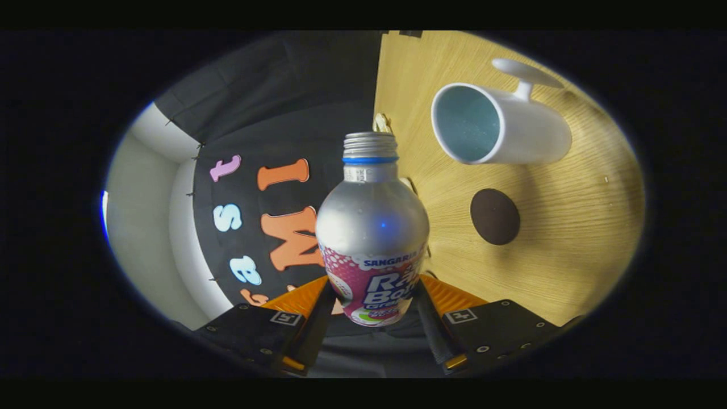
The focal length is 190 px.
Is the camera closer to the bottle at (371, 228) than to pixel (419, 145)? yes
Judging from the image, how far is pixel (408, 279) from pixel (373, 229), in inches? about 1.9 in
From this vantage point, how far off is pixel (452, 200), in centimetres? about 27.8 cm
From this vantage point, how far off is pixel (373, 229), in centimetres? about 8.5 cm
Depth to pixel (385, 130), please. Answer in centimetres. about 46.2 cm
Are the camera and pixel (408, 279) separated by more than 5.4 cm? yes
